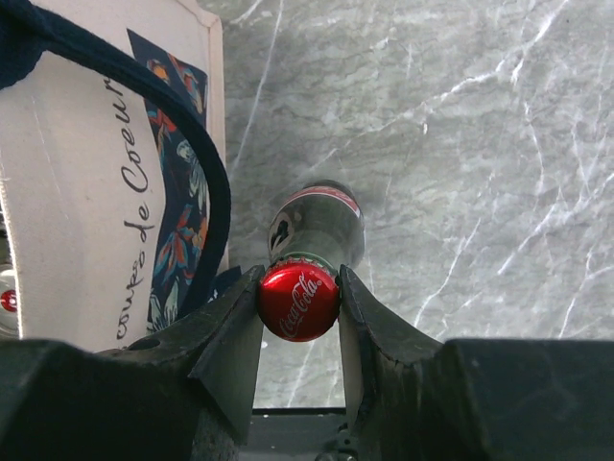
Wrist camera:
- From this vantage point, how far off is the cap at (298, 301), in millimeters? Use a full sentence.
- The estimated depth of the cap at (298, 301) from the camera is 121 mm.
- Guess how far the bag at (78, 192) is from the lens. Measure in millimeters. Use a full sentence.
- The bag at (78, 192) has a depth from the camera of 135 mm.
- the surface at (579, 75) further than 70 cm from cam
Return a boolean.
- False
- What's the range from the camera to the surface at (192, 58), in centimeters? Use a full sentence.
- From the lens, the surface at (192, 58) is about 28.8 cm away.
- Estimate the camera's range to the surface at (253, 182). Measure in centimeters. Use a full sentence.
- From the lens, the surface at (253, 182) is about 36.0 cm away.
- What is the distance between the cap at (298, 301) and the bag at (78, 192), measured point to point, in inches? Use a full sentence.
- Taking depth into account, the cap at (298, 301) and the bag at (78, 192) are 3.5 in apart.
